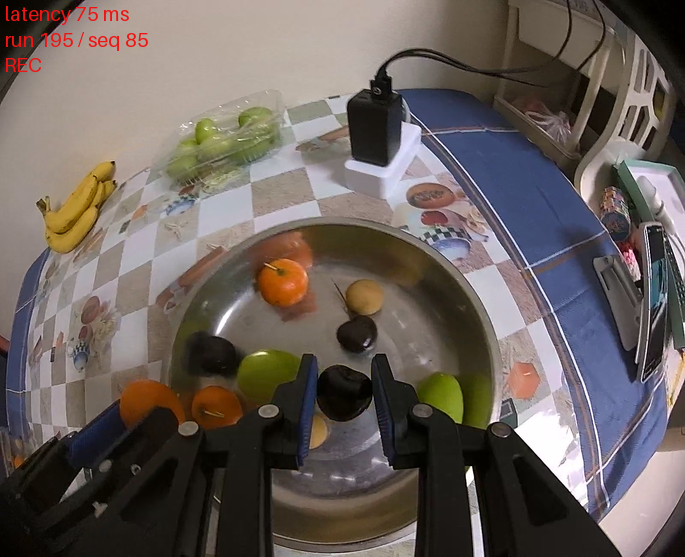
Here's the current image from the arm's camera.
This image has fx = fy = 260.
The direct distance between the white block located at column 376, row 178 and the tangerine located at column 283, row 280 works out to 13.1 cm.
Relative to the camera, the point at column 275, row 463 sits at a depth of 6.8 cm.
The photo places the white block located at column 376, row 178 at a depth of 22.8 cm.
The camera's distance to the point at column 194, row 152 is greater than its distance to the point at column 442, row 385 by 10.4 cm.
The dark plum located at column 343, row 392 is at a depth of 11.7 cm.
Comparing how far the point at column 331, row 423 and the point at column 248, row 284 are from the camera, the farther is the point at column 248, row 284.
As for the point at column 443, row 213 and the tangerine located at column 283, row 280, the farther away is the point at column 443, row 213.
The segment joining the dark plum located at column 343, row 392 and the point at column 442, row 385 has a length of 6.9 cm.
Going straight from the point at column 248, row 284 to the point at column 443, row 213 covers 19.2 cm.
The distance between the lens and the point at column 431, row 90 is 37.3 cm.
